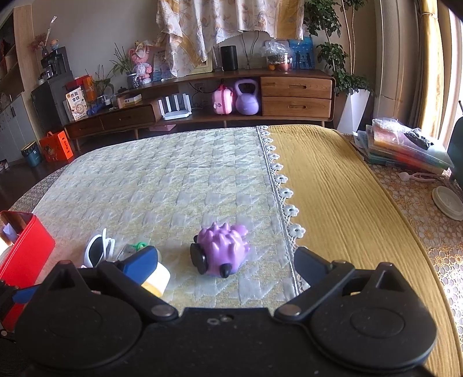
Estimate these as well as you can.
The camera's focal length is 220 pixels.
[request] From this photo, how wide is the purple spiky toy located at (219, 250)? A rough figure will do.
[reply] Probably around 0.05m.
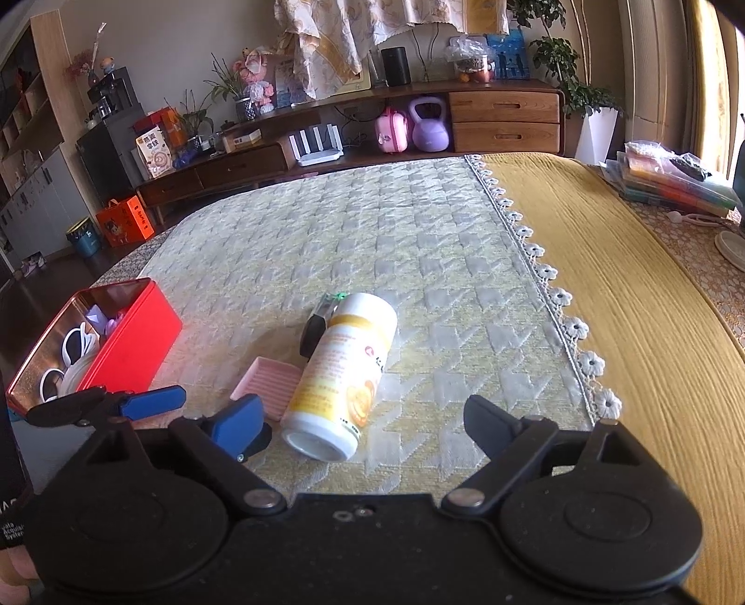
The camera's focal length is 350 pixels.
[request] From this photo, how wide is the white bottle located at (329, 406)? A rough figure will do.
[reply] Probably around 0.04m.
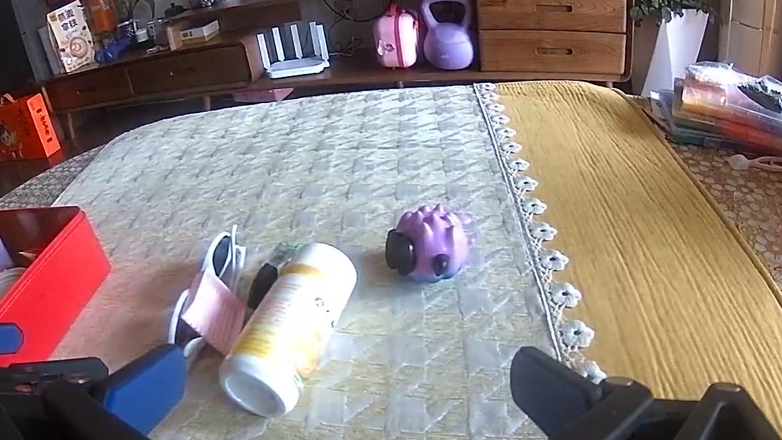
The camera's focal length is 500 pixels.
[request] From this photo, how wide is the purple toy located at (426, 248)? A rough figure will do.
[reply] Probably around 0.05m.
